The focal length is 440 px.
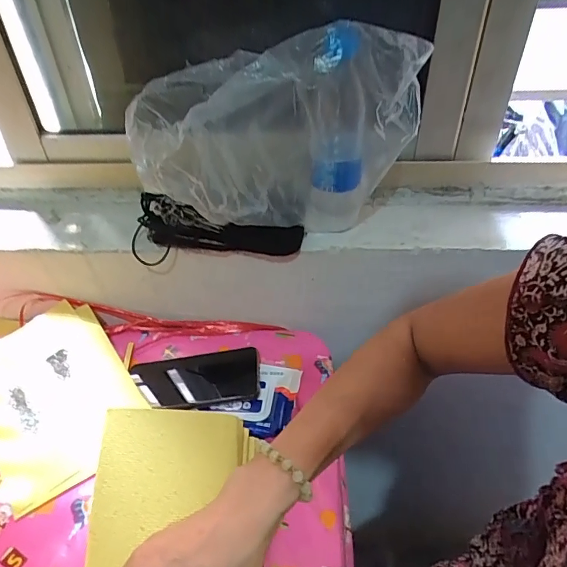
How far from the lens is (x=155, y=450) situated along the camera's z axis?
37.8 centimetres

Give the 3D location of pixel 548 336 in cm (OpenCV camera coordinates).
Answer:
(16.5, 3.3, 27.6)

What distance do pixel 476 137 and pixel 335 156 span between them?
0.738 ft

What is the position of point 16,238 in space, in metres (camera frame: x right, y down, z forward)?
(-0.363, -0.061, 0.601)

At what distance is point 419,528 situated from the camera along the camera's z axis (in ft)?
3.458

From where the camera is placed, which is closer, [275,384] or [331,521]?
[331,521]

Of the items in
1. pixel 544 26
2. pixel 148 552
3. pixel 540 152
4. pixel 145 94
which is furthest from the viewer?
pixel 540 152

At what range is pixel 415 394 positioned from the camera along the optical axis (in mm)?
411

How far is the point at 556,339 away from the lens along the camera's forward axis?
0.270m

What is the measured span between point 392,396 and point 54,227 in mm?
505

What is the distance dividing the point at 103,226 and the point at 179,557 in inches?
17.91

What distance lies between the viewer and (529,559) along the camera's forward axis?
0.296m

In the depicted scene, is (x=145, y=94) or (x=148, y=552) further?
(x=145, y=94)

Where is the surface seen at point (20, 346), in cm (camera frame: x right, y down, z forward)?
(-35.1, 8.4, 59.0)

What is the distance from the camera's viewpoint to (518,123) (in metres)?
1.204

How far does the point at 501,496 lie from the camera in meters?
1.005

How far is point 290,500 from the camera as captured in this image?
0.306 meters

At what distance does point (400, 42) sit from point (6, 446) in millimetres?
602

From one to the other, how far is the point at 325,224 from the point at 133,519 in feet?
1.250

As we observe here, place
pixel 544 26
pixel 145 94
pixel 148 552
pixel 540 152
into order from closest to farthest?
1. pixel 148 552
2. pixel 145 94
3. pixel 544 26
4. pixel 540 152

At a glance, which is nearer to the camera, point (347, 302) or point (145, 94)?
point (145, 94)

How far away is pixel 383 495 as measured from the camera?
1.032 m

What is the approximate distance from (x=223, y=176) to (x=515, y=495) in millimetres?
996
